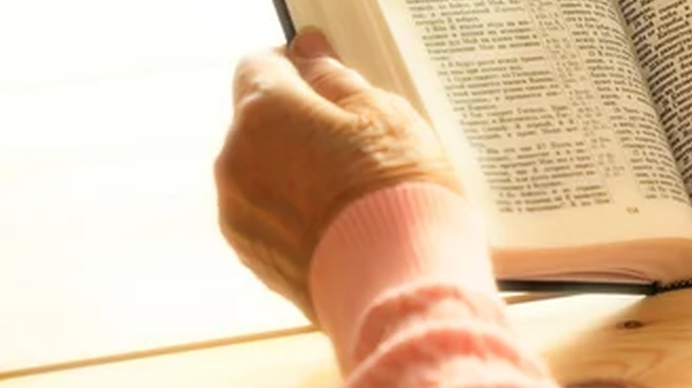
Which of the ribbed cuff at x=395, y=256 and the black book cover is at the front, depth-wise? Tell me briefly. That's the ribbed cuff.
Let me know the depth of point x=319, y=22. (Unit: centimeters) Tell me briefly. Estimated at 78.9cm.
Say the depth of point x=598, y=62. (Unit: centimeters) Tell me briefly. Roughly 82.4cm from the viewpoint.
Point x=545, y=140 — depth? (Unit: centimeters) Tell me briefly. 79.7cm.
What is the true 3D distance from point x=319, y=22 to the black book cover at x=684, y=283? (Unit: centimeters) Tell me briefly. Just about 15.9cm.
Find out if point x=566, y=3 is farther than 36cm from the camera Yes.
